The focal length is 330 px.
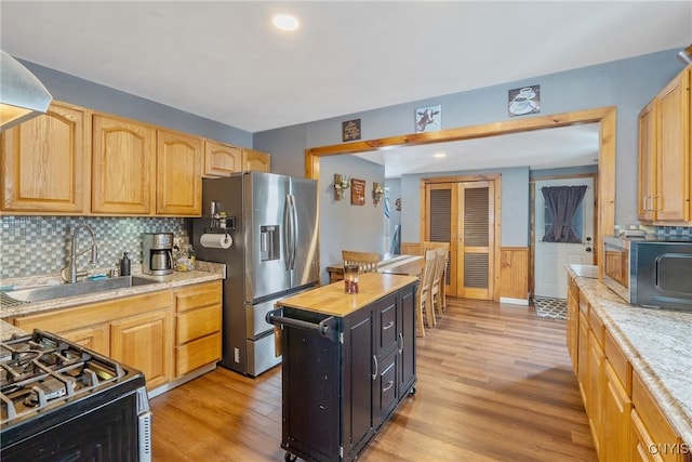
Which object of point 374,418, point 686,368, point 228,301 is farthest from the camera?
point 228,301

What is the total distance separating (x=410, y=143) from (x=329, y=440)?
2.34m

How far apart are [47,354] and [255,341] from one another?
5.96ft

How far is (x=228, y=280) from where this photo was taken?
2.93 metres

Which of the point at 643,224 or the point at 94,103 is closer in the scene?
the point at 643,224

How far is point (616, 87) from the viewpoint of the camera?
2168 mm

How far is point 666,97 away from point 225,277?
323 centimetres

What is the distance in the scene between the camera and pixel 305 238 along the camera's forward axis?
331 centimetres

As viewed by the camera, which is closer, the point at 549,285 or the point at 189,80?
the point at 189,80

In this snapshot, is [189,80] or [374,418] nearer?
[374,418]

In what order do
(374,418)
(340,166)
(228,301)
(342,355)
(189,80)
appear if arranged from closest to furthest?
(342,355)
(374,418)
(189,80)
(228,301)
(340,166)

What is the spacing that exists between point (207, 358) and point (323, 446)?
1.55m

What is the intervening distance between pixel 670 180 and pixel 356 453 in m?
2.18

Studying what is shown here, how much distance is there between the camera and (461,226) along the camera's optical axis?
587 centimetres

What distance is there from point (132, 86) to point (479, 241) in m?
5.29

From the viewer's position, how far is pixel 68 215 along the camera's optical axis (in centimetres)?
227

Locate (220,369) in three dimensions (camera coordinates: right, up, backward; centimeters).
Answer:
(-115, -127, -301)

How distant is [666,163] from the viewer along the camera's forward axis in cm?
175

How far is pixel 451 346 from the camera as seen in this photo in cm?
355

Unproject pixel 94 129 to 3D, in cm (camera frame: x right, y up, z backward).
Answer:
(-177, 71, -231)

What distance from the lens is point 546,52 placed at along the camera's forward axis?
6.72ft

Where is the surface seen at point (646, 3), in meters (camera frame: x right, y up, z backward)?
(1.45, 1.10, -1.59)

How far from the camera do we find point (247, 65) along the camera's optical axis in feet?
7.33
